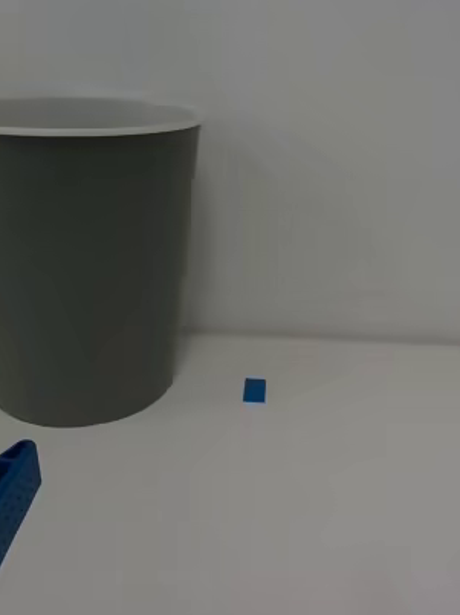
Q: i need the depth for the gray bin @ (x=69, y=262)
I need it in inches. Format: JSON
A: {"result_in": 16.0}
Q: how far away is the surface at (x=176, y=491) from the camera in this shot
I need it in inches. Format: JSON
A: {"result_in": 16.3}
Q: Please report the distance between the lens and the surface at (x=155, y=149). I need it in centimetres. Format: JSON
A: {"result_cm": 39.2}
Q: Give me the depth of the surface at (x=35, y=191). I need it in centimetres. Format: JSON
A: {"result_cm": 37.6}
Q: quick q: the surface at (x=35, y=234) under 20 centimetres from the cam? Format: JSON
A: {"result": false}
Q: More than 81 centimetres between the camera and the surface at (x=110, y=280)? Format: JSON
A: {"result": false}
